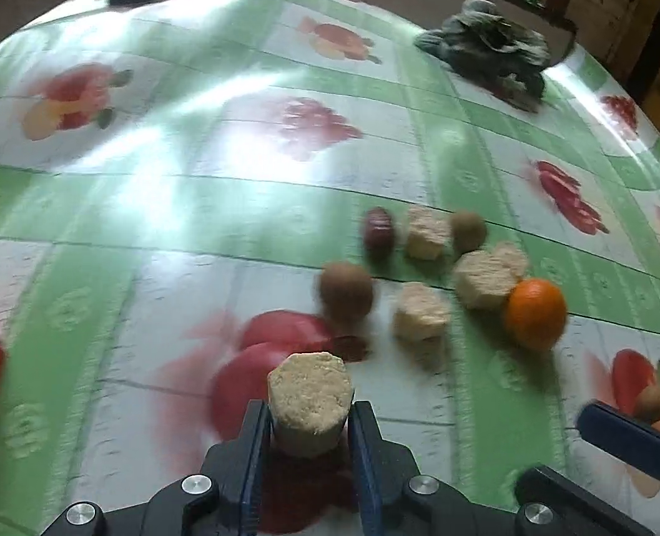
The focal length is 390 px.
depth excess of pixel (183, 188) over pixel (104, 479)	0.10 m.
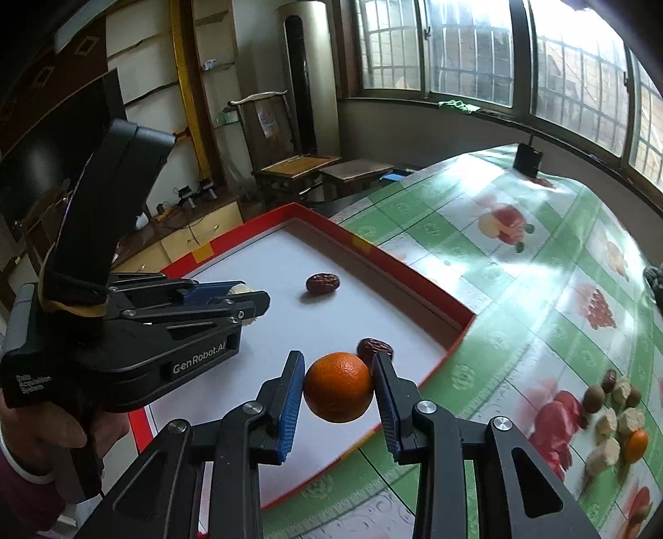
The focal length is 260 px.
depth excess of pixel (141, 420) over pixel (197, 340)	0.05 m.
